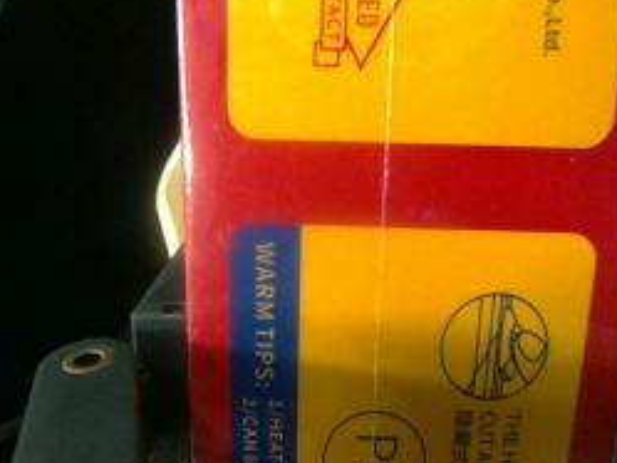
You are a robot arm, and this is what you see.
[request] How far away does the spot at pixel x=521, y=105 sit from the point where this was shot?
[reply] 2.3 inches
[request] is the spot at pixel x=55, y=154 closer than 80 inches to the camera
Return a boolean.
[reply] true
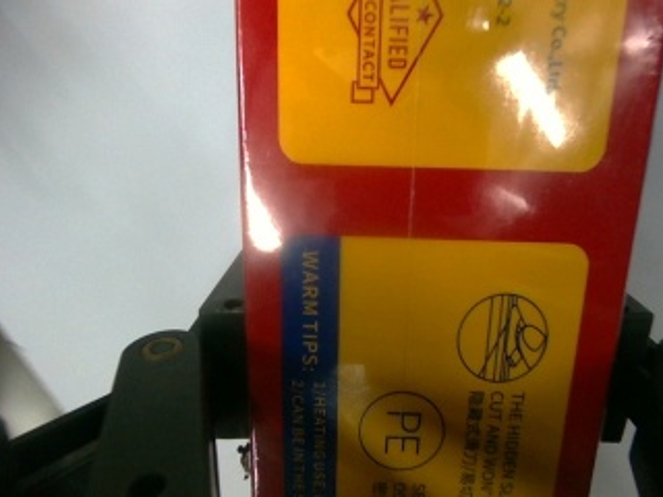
[request] How far away does the spot at pixel x=525, y=268 sit from the point where this was shot?
[reply] 2.5 inches
[request] is the spot at pixel x=494, y=40 closer than 1 inch to the camera
Return a boolean.
[reply] false
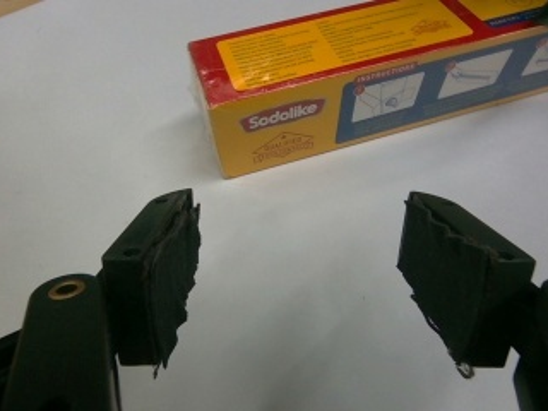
[request] How far away does the spot at pixel x=291, y=77 sit from the point where this was shot?
[reply] 6.7 inches
[request] is the spot at pixel x=216, y=175 closer than 3.4 inches to the camera
Return a boolean.
[reply] false
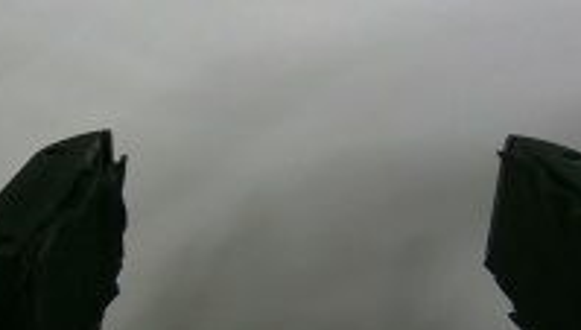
[request] How far away does the spot at pixel x=293, y=103 sit from the point where this was shot?
[reply] 9.3 inches
[request] is the spot at pixel x=267, y=319 closer than 3 inches to the camera
Return a boolean.
[reply] false
